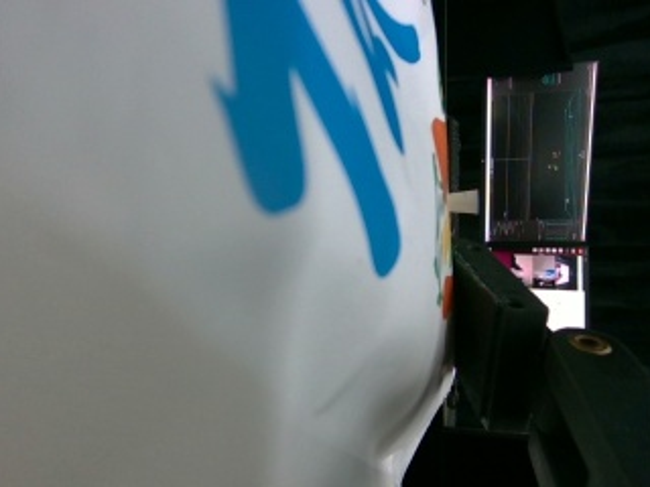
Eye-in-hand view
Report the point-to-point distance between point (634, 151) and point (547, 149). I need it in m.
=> 0.45
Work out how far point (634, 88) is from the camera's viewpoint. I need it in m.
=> 1.94
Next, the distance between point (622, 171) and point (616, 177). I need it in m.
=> 0.04
